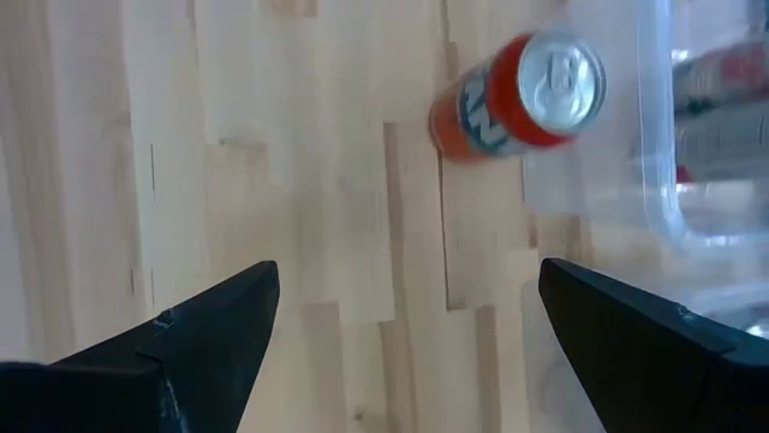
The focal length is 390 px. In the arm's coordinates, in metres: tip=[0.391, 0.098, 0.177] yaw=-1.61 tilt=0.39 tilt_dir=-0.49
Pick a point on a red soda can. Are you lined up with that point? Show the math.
Red soda can: at (524, 101)
Going straight down, the gripper lands at: (351, 236)
Error right in the picture ≈ 0.077 m
Error up in the picture ≈ 0.075 m
Picture right, in the arm's axes = (cos(yaw), sin(yaw)) = (cos(-1.61), sin(-1.61)) = (-0.039, -0.999)
Picture up, in the arm's axes = (-sin(yaw), cos(yaw)) = (0.999, -0.039)
Move = error right * picture right + error up * picture up = 0.077 * (-0.039, -0.999) + 0.075 * (0.999, -0.039) = (0.072, -0.080) m
New position = tip + move = (0.391, 0.098) + (0.072, -0.080) = (0.463, 0.018) m
Distance to move = sqrt(0.072^2 + (-0.080)^2) = 0.108 m
Lined up (within 0.02 m)? 0.108 >= 0.02, so no
